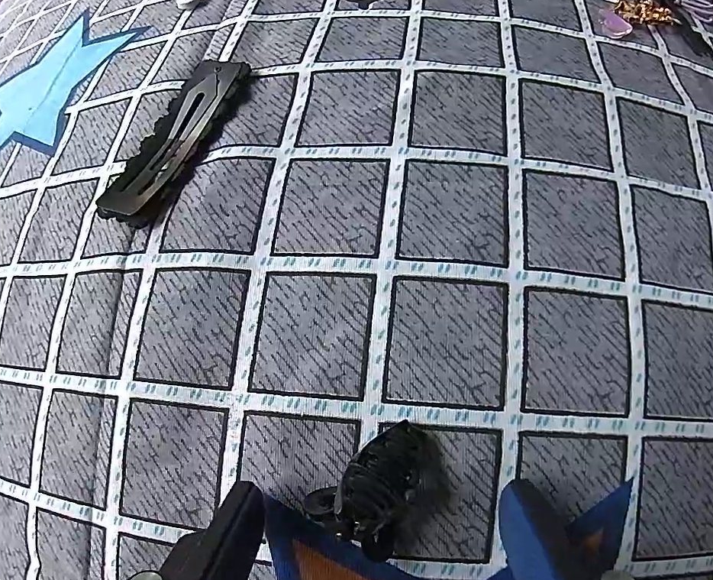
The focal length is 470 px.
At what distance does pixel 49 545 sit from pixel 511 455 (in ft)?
0.517

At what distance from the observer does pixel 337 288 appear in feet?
0.463

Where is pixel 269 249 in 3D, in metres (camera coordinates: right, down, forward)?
(-0.028, -0.013, 0.149)

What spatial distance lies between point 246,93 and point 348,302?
0.332 ft

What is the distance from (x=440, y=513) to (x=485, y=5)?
0.210m

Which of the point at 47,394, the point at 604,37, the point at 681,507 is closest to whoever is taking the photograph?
the point at 681,507

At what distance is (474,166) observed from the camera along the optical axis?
15.2 centimetres

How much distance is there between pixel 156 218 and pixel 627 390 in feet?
0.541

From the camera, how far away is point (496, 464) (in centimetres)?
11.8

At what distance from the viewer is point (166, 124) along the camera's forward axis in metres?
0.170

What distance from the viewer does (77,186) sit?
173 millimetres

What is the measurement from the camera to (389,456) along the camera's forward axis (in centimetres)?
11.3

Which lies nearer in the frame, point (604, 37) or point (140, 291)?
point (140, 291)

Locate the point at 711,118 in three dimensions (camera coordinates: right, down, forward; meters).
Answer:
(0.150, -0.083, 0.152)

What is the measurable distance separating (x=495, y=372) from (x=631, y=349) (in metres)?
0.044

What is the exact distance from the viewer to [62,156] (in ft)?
0.598

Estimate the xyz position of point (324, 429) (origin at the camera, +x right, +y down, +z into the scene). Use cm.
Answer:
(-0.9, 3.8, 12.7)

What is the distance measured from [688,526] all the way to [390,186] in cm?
14.4

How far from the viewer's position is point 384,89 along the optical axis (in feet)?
0.550

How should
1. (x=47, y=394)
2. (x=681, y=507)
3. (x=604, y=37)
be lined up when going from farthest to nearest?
(x=604, y=37), (x=47, y=394), (x=681, y=507)

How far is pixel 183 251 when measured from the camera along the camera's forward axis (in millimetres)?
151

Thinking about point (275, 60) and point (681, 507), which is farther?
point (275, 60)

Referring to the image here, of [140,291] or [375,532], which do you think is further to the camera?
[140,291]
